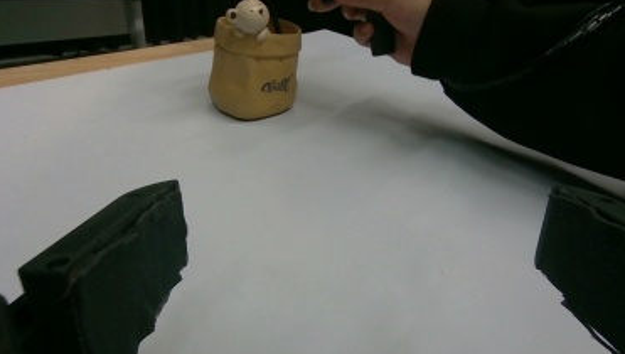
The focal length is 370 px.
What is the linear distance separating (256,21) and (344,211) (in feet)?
0.540

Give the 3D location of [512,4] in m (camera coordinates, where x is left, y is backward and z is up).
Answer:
(-0.156, -0.279, 0.134)

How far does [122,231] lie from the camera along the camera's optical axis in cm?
6.9

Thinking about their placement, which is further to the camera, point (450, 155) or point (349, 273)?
point (450, 155)

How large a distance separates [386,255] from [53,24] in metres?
1.695

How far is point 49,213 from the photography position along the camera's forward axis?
0.212 metres

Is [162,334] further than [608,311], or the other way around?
[162,334]

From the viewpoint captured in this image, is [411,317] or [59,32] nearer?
[411,317]

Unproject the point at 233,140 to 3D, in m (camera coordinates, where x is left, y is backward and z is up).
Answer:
(0.065, -0.306, 0.030)

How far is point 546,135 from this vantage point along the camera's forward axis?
0.970 feet

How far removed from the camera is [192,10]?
2352mm

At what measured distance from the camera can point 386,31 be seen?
322 mm

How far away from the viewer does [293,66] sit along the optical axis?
0.343 m

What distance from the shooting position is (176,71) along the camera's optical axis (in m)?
0.409

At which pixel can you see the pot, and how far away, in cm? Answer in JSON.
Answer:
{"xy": [256, 71], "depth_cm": 31.6}

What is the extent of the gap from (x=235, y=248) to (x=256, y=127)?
0.150 m

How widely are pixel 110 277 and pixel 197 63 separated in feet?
1.378

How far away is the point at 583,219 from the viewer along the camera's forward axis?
2.91 inches
